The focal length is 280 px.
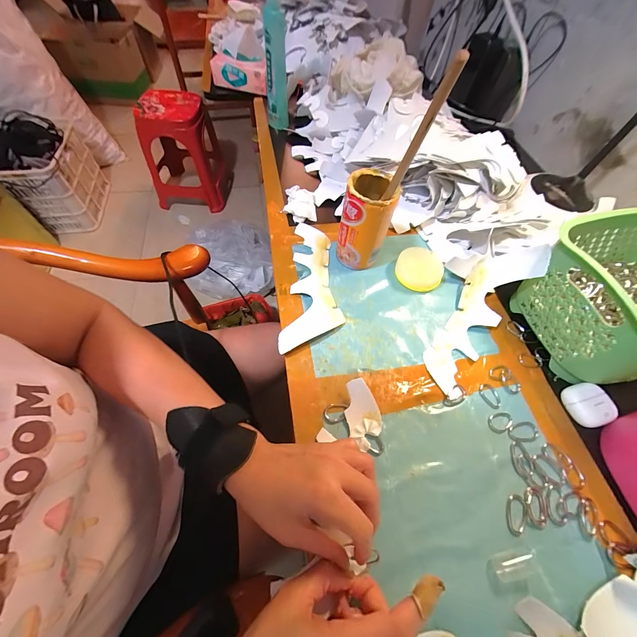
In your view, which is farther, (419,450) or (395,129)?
(395,129)

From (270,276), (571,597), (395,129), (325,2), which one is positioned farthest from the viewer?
(270,276)

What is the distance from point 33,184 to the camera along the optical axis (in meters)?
1.02

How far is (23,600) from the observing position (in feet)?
0.49

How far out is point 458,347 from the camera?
360mm

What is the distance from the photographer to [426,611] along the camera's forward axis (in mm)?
185

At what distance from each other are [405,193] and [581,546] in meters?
0.48

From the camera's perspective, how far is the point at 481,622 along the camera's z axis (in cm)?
23.2

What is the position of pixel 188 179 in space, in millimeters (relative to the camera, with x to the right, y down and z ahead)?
(-719, -771, 1539)

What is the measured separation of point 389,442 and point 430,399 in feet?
0.24

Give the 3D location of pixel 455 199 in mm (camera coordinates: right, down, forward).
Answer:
(204, -177, 413)

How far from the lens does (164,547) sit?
0.33m

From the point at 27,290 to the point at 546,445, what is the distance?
1.692 feet

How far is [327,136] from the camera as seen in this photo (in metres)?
0.54

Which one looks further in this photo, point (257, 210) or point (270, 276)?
point (257, 210)

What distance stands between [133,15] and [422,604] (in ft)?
8.11

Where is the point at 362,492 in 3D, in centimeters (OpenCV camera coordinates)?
(3.7, 14.4, 23.0)

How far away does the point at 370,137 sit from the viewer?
0.45 m

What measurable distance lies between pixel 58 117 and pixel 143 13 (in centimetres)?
89.3

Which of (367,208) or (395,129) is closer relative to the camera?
(367,208)

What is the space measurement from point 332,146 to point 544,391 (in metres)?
0.53

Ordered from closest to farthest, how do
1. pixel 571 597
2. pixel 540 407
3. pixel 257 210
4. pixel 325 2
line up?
pixel 571 597 < pixel 540 407 < pixel 325 2 < pixel 257 210

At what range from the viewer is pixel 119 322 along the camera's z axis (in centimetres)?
27.0
